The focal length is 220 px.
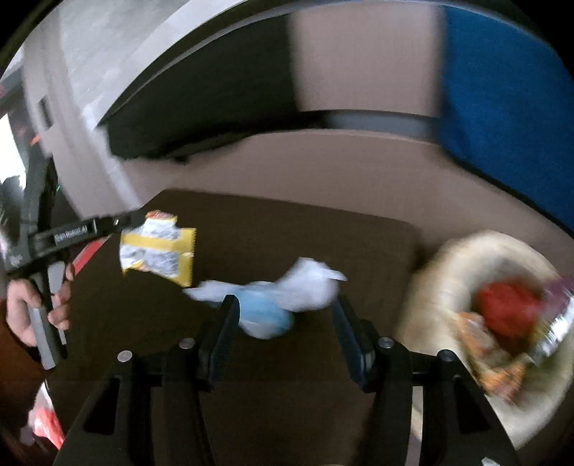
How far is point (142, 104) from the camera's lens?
310mm

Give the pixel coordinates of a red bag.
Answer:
[506, 308]

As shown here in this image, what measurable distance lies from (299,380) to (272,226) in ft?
0.685

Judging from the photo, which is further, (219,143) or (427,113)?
(219,143)

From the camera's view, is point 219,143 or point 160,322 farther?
point 219,143

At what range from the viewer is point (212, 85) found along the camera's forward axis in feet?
0.757

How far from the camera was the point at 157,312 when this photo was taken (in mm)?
236

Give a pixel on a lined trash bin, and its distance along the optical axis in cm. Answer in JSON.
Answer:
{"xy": [448, 272], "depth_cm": 16.9}

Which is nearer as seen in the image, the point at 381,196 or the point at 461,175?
the point at 461,175

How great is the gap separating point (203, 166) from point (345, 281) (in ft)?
1.126

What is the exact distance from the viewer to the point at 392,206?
0.261 meters

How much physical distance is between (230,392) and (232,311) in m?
0.118

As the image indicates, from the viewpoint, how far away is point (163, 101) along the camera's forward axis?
28.0 centimetres

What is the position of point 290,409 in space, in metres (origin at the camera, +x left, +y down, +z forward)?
(-0.003, 0.135, 0.141)

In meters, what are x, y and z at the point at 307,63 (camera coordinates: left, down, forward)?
(-0.023, -0.195, 0.181)

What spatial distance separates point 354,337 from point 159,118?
1.438ft

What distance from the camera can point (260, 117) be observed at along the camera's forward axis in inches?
9.80

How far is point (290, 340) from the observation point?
189 millimetres

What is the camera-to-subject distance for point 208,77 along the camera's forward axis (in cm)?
22.3
